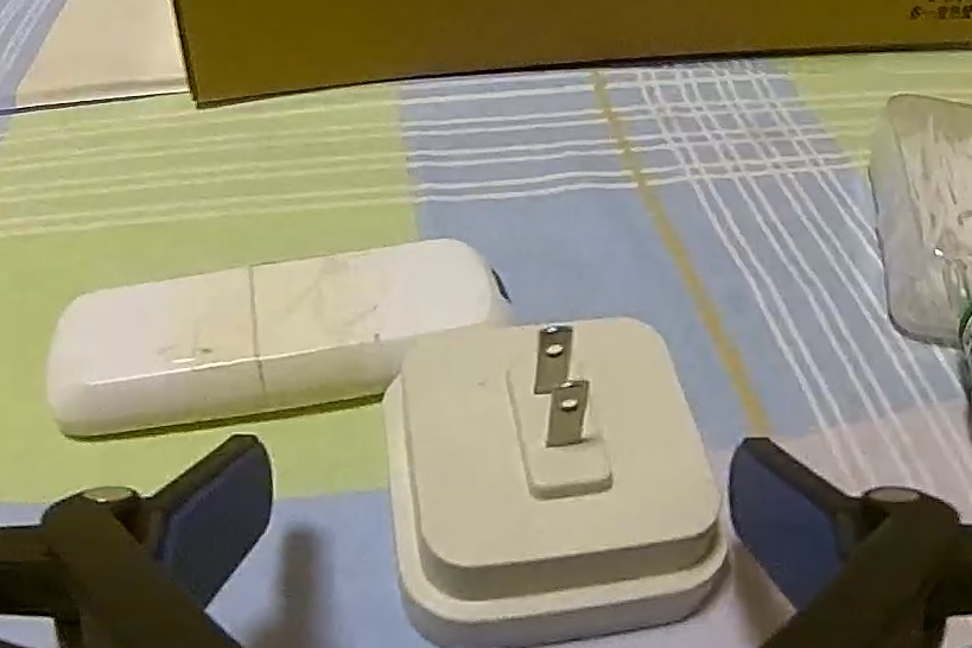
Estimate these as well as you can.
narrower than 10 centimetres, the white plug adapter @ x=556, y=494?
Yes
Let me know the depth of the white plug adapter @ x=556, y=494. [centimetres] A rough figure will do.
15
